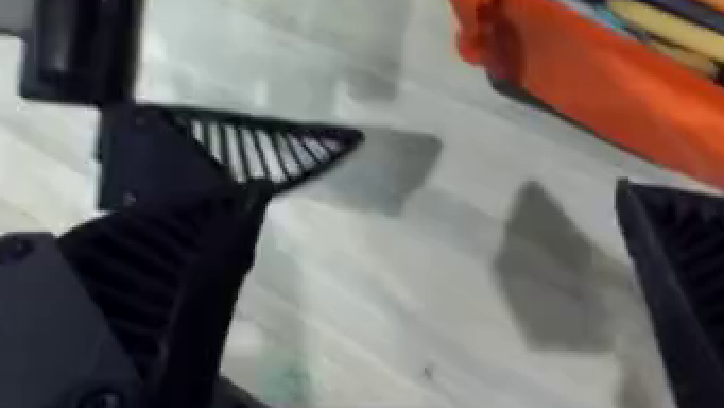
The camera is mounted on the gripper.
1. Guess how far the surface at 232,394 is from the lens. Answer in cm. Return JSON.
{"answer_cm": 46.3}
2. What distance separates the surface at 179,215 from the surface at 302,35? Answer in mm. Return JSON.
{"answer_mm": 284}
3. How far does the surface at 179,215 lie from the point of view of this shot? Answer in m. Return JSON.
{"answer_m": 0.169}
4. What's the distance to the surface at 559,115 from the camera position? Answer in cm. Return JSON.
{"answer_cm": 35.1}
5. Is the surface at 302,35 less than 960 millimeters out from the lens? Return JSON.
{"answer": true}
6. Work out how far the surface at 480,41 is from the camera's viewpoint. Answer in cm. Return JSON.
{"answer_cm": 31.0}
